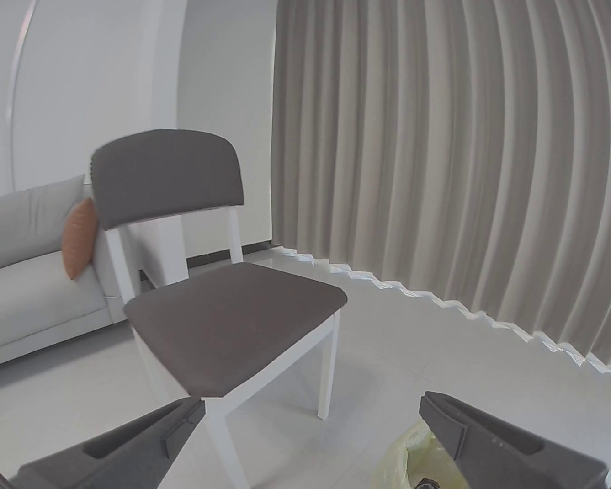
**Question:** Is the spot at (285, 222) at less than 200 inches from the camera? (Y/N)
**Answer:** Y

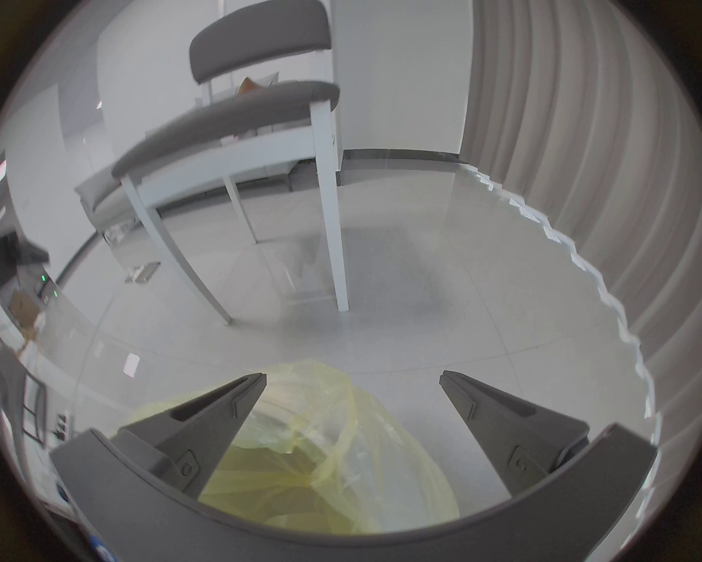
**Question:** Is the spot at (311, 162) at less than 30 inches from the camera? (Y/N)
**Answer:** N

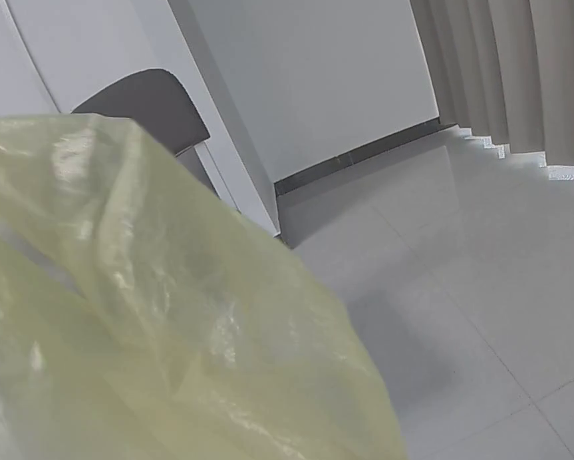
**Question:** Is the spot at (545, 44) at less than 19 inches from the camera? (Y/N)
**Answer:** N

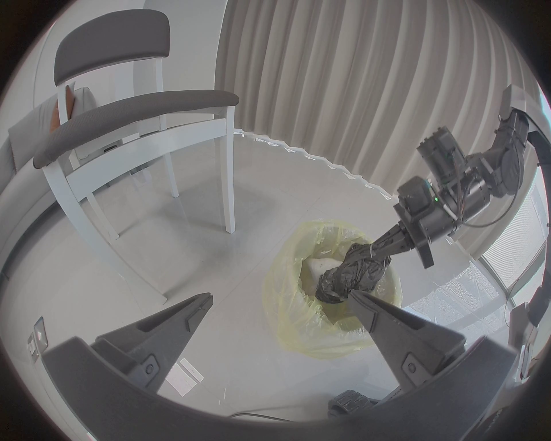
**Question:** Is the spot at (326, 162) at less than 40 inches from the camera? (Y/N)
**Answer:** N

